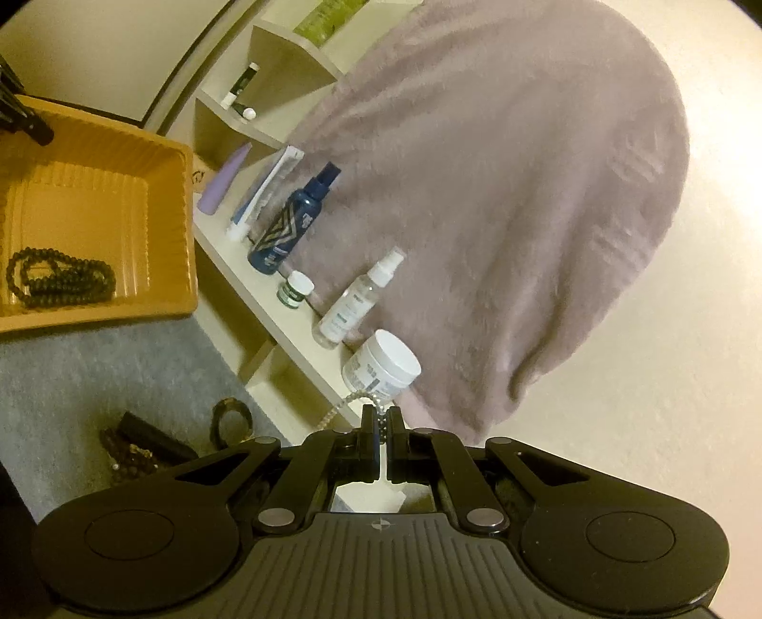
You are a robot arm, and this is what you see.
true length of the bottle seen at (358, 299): 131 millimetres
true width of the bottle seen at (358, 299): 32 millimetres
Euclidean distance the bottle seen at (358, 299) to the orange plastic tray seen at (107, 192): 329 millimetres
